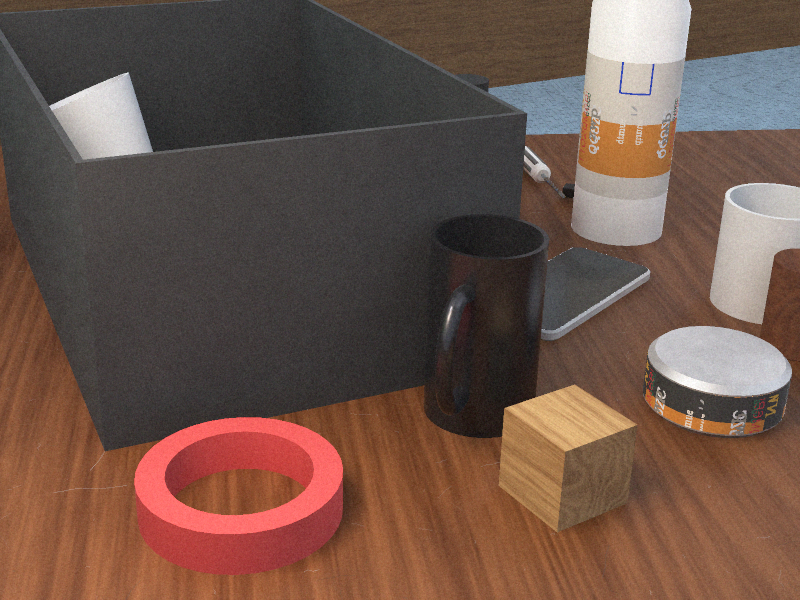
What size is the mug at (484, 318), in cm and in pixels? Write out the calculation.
Physical size ≈ 13.1 cm
Opposite edges: (478, 437), (490, 215)
Apparent size = √((490 - 478)² + (437 - 215)²) = 222 px
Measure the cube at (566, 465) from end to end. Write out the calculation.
Physical size ≈ 8.0 cm
Opposite edges: (562, 529), (573, 385)
Apparent size = √((573 - 562)² + (529 - 385)²) = 144 px
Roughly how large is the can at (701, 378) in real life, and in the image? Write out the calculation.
Physical size ≈ 8.2 cm
Opposite edges: (645, 369), (787, 394)
Apparent size = √((787 - 645)² + (394 - 369)²) = 144 px
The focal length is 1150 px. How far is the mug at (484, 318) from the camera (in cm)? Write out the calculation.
Depth = focal length × physical size / apparent size = 1150 × 13.1 / 222 = 67.9 cm
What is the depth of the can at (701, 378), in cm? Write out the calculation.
Depth = focal length × physical size / apparent size = 1150 × 8.2 / 144 = 65.5 cm
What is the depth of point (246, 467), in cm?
63.5
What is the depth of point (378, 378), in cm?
70.7
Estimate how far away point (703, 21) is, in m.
4.993
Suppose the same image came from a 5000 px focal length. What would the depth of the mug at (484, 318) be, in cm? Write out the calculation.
Depth = focal length × physical size / apparent size = 5000 × 13.1 / 222 = 295.0 cm
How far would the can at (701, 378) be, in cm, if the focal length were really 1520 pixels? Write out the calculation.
Depth = focal length × physical size / apparent size = 1520 × 8.2 / 144 = 86.6 cm
